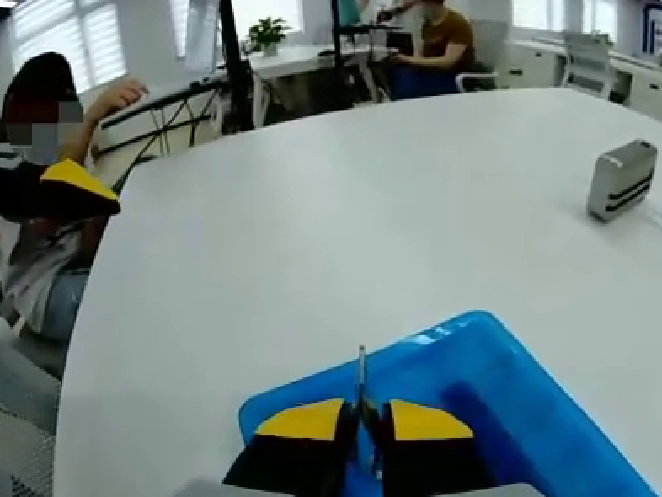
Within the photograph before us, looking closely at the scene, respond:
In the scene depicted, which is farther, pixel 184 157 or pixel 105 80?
pixel 105 80

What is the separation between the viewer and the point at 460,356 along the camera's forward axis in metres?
0.160

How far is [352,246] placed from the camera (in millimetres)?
302

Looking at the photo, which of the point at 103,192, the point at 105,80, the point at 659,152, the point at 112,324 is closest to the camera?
the point at 103,192

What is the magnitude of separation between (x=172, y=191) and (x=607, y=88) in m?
2.742

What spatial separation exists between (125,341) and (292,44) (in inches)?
168.82

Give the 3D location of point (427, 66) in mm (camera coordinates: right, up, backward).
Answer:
(495, 960, -1653)

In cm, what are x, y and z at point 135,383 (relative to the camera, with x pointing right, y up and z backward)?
(-13.5, -9.3, -20.5)

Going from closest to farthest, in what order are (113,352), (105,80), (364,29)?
(113,352) < (364,29) < (105,80)

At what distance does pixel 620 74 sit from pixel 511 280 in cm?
277.1

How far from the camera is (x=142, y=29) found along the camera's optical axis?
3094mm

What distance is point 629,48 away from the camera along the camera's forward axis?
13.948 feet

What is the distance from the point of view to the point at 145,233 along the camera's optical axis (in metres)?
0.368

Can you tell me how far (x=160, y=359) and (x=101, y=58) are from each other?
448.1 cm

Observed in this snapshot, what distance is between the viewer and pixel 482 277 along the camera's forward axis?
0.250 meters

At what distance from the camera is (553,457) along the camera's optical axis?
112 mm

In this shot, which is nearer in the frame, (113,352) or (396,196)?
(113,352)

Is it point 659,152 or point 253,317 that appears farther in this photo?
point 659,152

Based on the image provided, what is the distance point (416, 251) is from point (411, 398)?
5.71 inches

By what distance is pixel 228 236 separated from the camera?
33.9cm

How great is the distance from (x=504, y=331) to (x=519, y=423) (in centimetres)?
4.7

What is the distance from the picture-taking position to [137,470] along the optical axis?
0.152 meters

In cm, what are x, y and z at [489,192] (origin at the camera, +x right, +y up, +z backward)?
(16.9, 5.8, -35.0)
